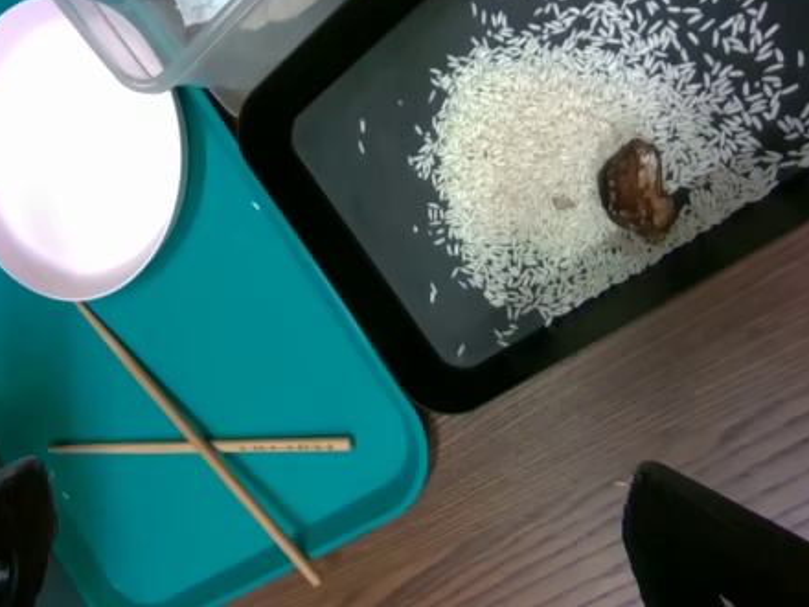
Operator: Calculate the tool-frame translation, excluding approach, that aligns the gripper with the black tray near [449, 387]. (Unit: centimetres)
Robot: The gripper should go 5.7 centimetres to the right and 11.1 centimetres down.
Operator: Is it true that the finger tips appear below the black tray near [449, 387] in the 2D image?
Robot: Yes.
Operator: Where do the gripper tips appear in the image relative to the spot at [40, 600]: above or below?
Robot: The gripper tips appear above the spot at [40, 600] in the image.
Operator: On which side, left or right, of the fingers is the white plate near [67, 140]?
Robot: left
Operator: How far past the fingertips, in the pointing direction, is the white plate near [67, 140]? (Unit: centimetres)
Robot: Estimated 31.4 centimetres.
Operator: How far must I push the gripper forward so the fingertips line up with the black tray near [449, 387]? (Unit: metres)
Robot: It's 0.186 metres.
